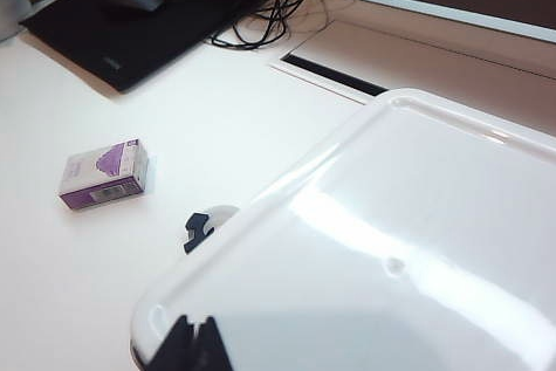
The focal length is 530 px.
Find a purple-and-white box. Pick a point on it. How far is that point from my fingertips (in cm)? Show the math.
Where the fingertips would meet: pixel (198, 339), depth ≈ 9.6 cm
Purple-and-white box: pixel (109, 173), depth ≈ 49.6 cm
Forward = object depth − fingertip depth = 49.6 − 9.6 = 40.0 cm
Right of the fingertips ≈ -12.0 cm
Down from the fingertips ≈ 0.2 cm
Straight-line distance = √(forward² + right² + down²) = √(40.0² + (-12.0)² + 0.2²) = 41.8 cm
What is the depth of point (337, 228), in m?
0.206
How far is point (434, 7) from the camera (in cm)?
59.9
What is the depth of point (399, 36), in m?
0.579
